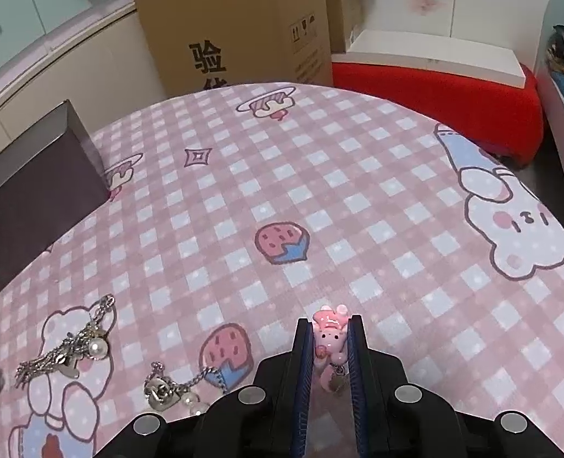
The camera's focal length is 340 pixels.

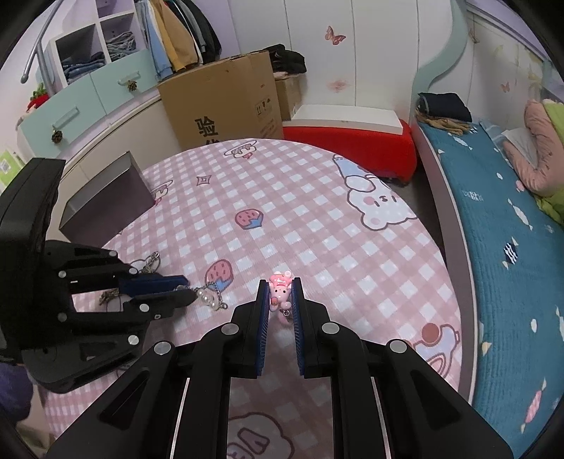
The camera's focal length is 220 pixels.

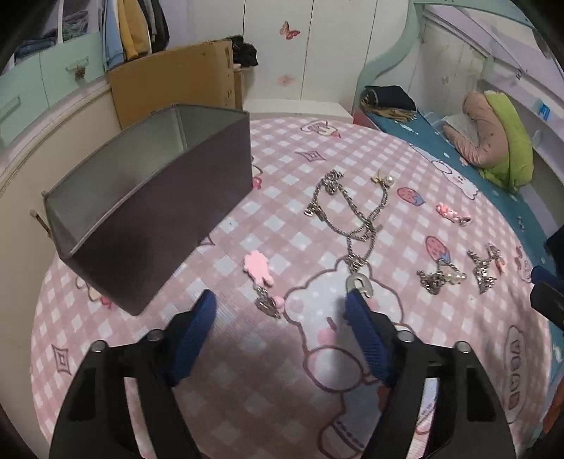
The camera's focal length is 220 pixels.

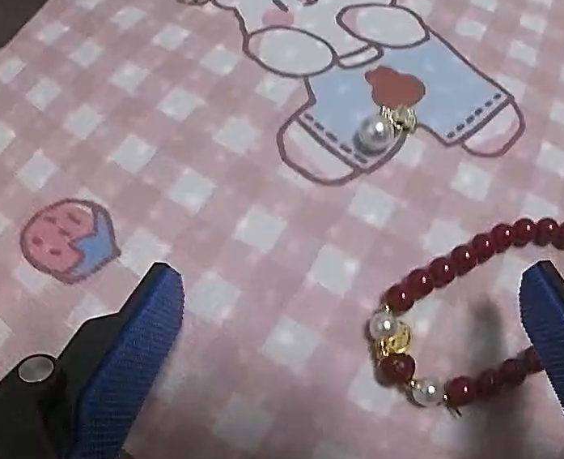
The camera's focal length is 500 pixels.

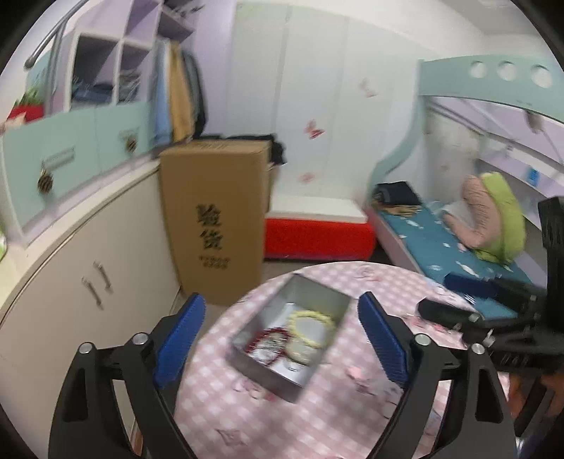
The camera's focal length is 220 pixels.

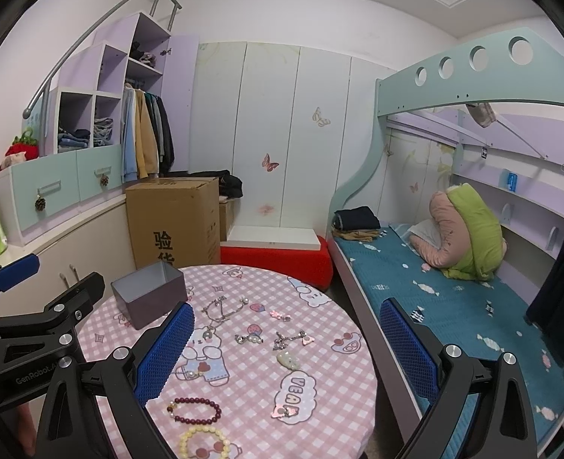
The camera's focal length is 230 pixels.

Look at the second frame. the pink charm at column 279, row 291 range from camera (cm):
12.4
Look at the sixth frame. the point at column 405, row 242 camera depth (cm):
160.0
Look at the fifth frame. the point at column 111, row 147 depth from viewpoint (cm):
55.0
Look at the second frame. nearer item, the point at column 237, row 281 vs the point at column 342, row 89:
point at column 237, row 281
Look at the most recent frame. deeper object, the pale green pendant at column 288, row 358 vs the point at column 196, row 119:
point at column 196, row 119
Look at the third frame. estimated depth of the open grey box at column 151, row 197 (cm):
9.2
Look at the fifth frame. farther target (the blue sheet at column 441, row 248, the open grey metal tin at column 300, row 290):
blue sheet
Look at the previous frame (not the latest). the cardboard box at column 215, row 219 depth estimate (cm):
89.3
